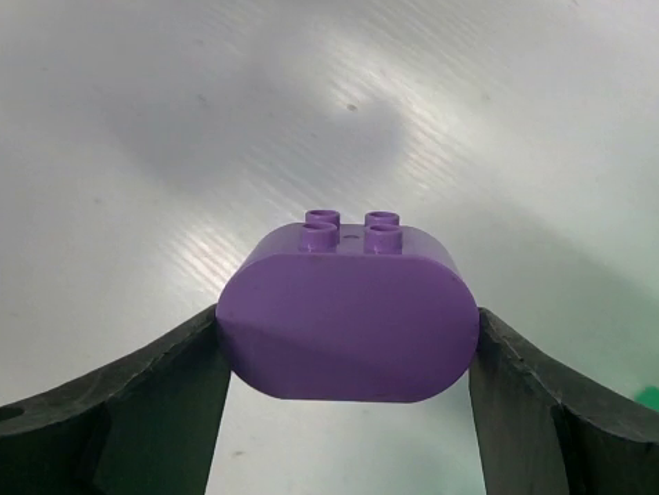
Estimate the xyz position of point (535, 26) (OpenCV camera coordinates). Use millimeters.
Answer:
(96, -103, 247)

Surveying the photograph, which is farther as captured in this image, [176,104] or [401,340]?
[176,104]

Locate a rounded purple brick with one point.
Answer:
(347, 317)

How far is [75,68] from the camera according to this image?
0.303 metres

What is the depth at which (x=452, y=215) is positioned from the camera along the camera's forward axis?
253 mm

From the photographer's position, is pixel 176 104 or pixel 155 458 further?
pixel 176 104

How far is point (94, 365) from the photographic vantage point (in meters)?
0.292

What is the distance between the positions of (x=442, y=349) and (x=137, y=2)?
263 millimetres

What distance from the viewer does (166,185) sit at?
28.7 cm

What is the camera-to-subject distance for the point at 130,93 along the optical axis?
0.294 metres

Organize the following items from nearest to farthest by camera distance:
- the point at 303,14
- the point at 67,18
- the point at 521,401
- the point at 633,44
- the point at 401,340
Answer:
the point at 521,401 → the point at 401,340 → the point at 633,44 → the point at 303,14 → the point at 67,18

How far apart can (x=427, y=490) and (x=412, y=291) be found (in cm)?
16.6

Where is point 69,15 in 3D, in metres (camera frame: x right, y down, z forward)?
(-0.141, -0.126, 0.305)

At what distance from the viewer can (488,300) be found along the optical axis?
0.810ft

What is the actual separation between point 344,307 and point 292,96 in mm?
175

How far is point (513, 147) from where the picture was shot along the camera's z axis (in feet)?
0.811

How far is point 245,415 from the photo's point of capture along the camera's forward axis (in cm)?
27.2

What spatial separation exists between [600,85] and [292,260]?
0.630 feet
